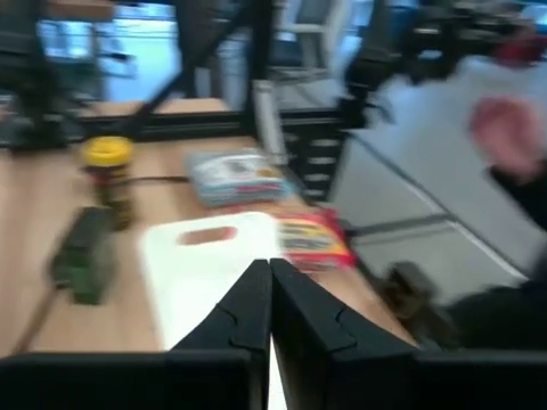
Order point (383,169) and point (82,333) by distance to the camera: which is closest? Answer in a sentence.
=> The closer one is point (82,333).
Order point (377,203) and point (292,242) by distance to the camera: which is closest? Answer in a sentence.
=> The closer one is point (292,242).
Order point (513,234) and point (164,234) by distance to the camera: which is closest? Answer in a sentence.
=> The closer one is point (164,234).
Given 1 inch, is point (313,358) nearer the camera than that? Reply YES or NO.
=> NO.
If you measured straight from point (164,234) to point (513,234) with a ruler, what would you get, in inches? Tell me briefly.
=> Just about 88.2 inches.
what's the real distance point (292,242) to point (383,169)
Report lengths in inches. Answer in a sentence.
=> It's about 86.0 inches.
